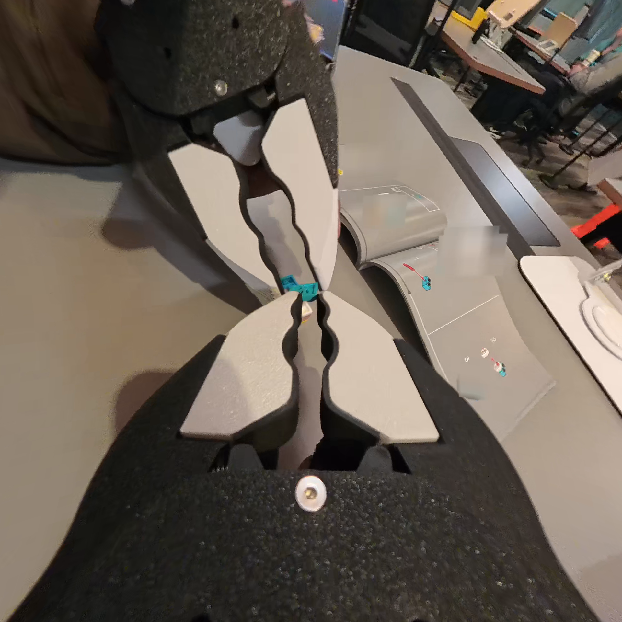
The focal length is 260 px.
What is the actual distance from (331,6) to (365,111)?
135 millimetres

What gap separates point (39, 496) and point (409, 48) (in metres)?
2.457

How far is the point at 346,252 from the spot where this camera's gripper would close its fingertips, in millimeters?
123

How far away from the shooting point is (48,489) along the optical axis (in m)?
0.119

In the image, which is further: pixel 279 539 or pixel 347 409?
pixel 347 409

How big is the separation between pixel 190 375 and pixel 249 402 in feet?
0.070

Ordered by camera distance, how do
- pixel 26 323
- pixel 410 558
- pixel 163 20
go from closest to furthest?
pixel 410 558 → pixel 163 20 → pixel 26 323

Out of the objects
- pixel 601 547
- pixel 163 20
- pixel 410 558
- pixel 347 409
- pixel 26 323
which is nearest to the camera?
pixel 410 558

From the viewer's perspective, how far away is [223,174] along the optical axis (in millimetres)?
126

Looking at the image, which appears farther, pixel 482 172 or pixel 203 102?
pixel 482 172

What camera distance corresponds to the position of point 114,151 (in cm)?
20.3

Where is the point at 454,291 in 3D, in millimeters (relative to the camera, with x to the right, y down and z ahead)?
(130, -17, 235)

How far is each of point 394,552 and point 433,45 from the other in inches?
90.89

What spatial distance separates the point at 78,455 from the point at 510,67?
2.945 meters

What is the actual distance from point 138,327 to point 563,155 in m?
5.573

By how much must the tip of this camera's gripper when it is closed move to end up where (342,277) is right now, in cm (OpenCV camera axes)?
(2.9, -2.2, 9.1)

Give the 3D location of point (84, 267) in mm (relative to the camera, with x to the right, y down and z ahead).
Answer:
(-149, -28, 171)

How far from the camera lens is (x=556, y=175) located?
293.8 centimetres

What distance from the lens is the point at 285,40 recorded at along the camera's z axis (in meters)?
0.109

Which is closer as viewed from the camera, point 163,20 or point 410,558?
point 410,558

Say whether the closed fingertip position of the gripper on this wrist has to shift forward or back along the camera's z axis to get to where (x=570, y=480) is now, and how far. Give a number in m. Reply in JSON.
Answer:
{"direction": "forward", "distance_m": 0.059}

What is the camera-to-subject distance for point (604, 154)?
13.459 feet

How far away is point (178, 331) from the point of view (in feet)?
0.559

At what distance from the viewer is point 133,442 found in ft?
0.202

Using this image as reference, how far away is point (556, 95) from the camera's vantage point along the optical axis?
2626 millimetres

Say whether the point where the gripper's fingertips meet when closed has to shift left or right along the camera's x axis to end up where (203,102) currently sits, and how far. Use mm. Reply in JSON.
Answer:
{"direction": "left", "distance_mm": 46}

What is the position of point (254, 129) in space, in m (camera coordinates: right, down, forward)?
(-0.030, -0.096, 0.138)
